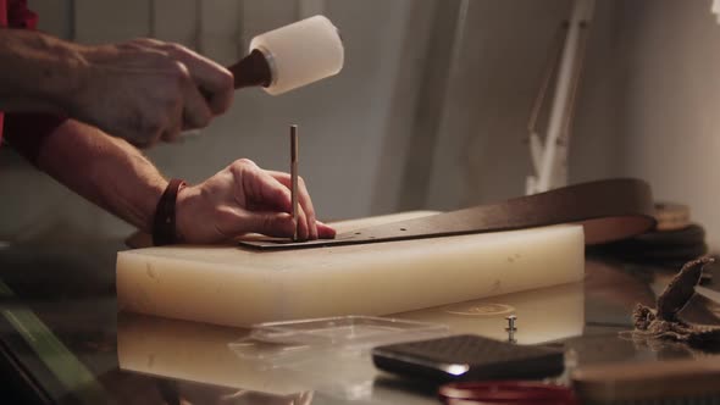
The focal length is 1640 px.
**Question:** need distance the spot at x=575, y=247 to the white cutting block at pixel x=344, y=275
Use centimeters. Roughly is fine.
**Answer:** Taking depth into account, the spot at x=575, y=247 and the white cutting block at pixel x=344, y=275 are 21cm apart.

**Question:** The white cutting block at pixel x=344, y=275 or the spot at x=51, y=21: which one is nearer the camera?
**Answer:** Of the spot at x=51, y=21 and the white cutting block at pixel x=344, y=275, the one nearer the lens is the white cutting block at pixel x=344, y=275.

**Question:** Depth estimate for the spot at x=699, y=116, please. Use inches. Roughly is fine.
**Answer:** Seen from the camera, the spot at x=699, y=116 lies at a depth of 55in.

